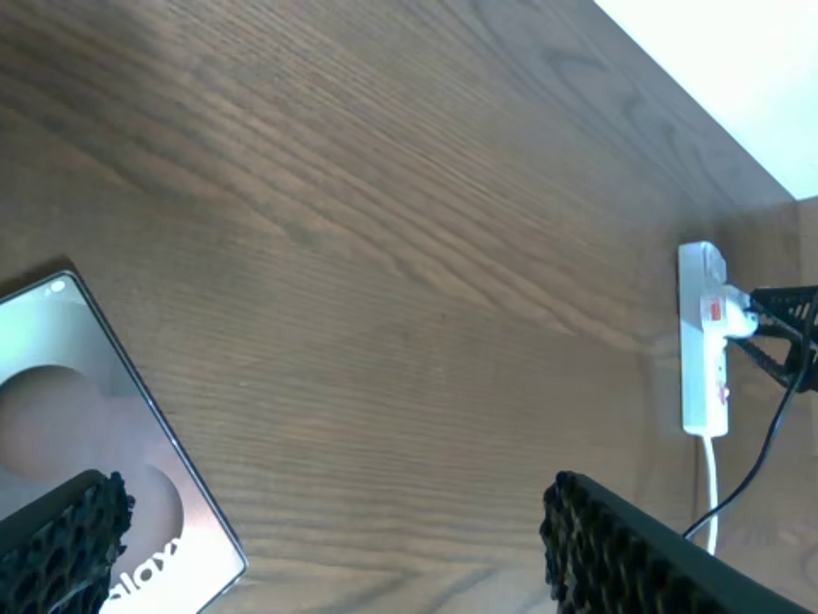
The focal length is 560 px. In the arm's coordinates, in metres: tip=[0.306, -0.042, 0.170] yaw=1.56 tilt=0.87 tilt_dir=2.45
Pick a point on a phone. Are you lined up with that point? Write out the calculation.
Phone: pixel (43, 425)
Where the gripper would land if lowered straight down: (84, 443)
Offset right in the picture ≈ -0.016 m
Offset up in the picture ≈ 0.007 m
Picture right, in the arm's axes = (cos(yaw), sin(yaw)) = (cos(1.56), sin(1.56)) = (0.011, 1.000)
Picture up, in the arm's axes = (-sin(yaw), cos(yaw)) = (-1.000, 0.011)
Move = offset right × picture right + offset up × picture up = -0.016 × (0.011, 1.000) + 0.007 × (-1.000, 0.011) = (-0.007, -0.016) m
Target = tip + move = (0.306, -0.042) + (-0.007, -0.016) = (0.299, -0.058) m
Distance to move = √((-0.007)² + (-0.016)²) = 0.017 m
Lined up (within 0.02 m)? 0.017 < 0.02, so yes
